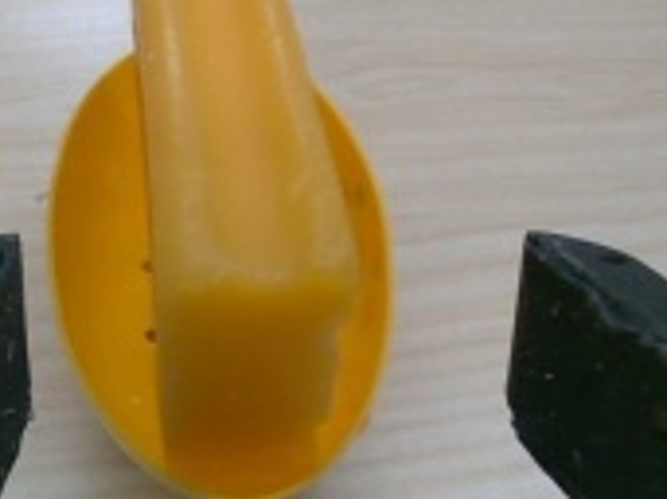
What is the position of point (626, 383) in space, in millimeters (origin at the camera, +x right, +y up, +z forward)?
(27, -13, 85)

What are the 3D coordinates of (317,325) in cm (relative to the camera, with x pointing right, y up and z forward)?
(-0.3, -1.2, 13.2)

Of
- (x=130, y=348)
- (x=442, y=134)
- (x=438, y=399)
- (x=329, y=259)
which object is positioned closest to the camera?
(x=329, y=259)

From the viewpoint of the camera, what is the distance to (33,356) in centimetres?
22.4

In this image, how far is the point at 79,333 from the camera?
0.178m

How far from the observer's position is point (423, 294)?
0.260m

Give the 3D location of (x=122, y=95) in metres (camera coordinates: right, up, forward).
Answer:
(-0.054, 0.040, 0.212)

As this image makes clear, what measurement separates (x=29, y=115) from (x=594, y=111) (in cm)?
20.1

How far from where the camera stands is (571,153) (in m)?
0.306

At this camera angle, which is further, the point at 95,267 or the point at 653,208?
the point at 653,208

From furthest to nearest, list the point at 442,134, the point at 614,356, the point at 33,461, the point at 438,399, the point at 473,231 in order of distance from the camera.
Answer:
the point at 442,134, the point at 473,231, the point at 438,399, the point at 33,461, the point at 614,356

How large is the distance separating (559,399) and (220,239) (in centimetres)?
5.4

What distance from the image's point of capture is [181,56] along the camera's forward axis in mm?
151

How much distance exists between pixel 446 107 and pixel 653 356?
0.236 metres

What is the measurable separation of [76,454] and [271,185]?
0.114 m

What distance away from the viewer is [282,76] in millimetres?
150

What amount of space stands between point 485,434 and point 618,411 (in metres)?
0.155

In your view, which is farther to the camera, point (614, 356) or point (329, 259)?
point (329, 259)

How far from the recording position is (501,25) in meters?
0.342

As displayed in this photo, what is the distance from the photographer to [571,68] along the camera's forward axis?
333 millimetres

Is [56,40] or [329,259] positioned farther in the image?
[56,40]

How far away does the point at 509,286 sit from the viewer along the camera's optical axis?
26.8 centimetres

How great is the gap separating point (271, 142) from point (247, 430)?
5.4 centimetres
